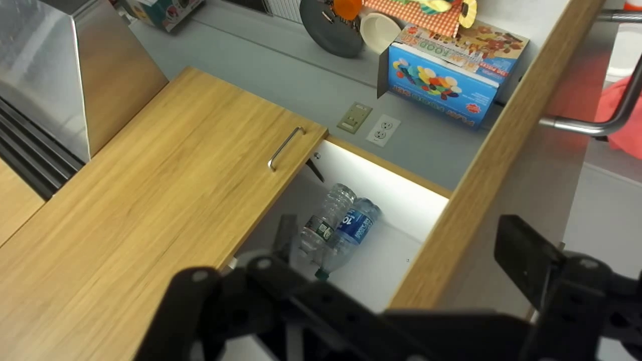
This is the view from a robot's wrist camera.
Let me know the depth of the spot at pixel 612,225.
Roughly 89.2 centimetres
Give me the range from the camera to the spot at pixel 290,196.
Roughly 99.9 centimetres
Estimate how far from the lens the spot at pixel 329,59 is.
Roughly 133.9 centimetres
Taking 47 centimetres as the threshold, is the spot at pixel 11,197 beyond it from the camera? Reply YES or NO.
YES
